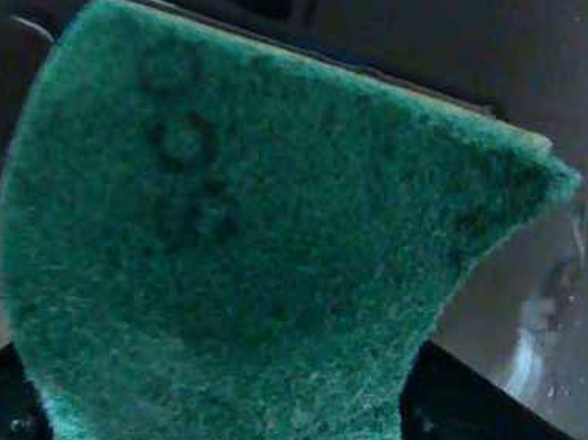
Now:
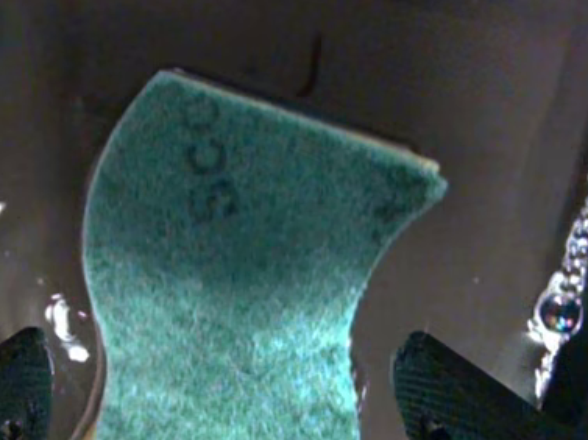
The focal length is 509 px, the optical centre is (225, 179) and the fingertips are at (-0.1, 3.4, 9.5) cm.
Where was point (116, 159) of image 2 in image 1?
[34, 148]
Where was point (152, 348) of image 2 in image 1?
[113, 425]
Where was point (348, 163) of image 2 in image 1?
[421, 146]
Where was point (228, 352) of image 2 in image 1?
[227, 437]
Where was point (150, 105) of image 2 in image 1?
[83, 55]
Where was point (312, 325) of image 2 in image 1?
[353, 387]
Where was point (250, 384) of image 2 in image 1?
out of view
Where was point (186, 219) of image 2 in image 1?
[153, 244]
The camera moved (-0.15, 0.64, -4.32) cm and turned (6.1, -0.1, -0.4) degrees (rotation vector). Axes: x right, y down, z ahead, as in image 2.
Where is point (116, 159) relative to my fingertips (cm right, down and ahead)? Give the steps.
Same point in image 1: (34, 148)
Lens distortion: small
Corrected for the turn = (34, 148) rotated by (-6.1, 0.1, 0.4) degrees = (35, 201)
Shift in x = 35 - 116 = -81 px
Pixels from centre = 35 - 225 = -190 px
Depth = (focal length · move right - pixels from centre · move ahead) / shift = (509 · (-0.15) - (-190) · (-4.32)) / (-81) = (-76.35 - 820.8) / (-81) = -897.15 / (-81) = 11.1 cm
Right of the camera = (x - centre x) · depth / focal length = (116 - 225) · 11.1 / 509 = -2.4 cm
Down from the camera = (y - centre y) · depth / focal length = (159 - 179) · 11.1 / 509 = -0.4 cm
Offset = (right, down, depth) - fingertips = (-2.4, -0.4, 11.1) - (-0.1, 3.4, 9.5) = (-2.3, -3.8, 1.6) cm
Between the fingers? no
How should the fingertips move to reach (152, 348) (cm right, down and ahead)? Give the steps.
Same point in image 1: (113, 425)
Lens distortion: small
Corrected for the turn = (113, 425) rotated by (-6.1, 0.1, 0.4) degrees = (105, 495)
Shift in y = 495 - 348 = 147 px
Pixels from centre = 495 - 179 = 316 px
Depth = (focal length · move down - pixels from centre · move ahead) / shift = (509 · 0.64 - 316 · (-4.32)) / 147 = (325.76 - (-1365.12)) / 147 = 1690.88 / 147 = 11.5 cm
Right of the camera = (x - centre x) · depth / focal length = (152 - 225) · 11.5 / 509 = -1.6 cm
Down from the camera = (y - centre y) · depth / focal length = (348 - 179) · 11.5 / 509 = 3.8 cm
Offset = (right, down, depth) - fingertips = (-1.6, 3.8, 11.5) - (-0.1, 3.4, 9.5) = (-1.5, 0.4, 2.0) cm
Between the fingers? no
